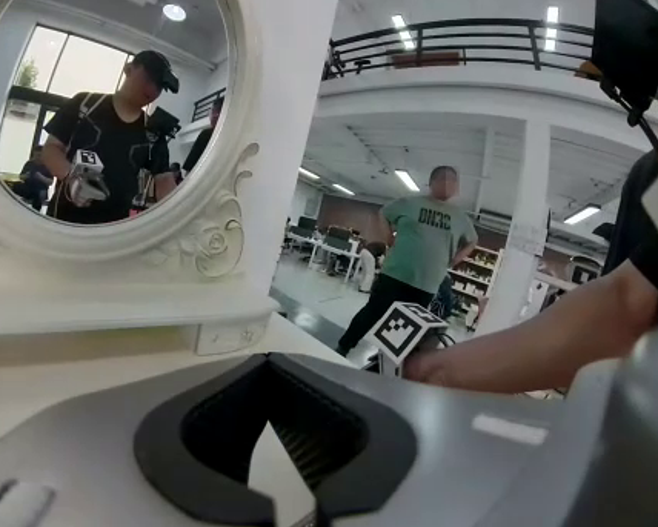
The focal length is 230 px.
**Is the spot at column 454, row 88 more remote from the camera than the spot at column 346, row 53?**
No.

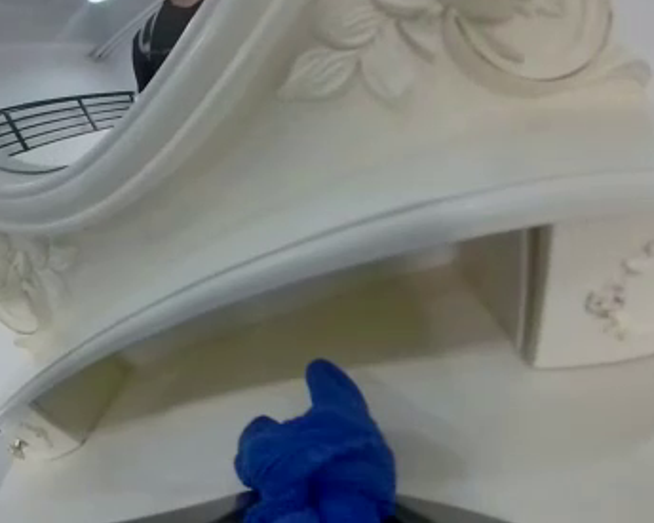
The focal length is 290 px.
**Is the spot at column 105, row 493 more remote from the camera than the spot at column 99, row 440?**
No.

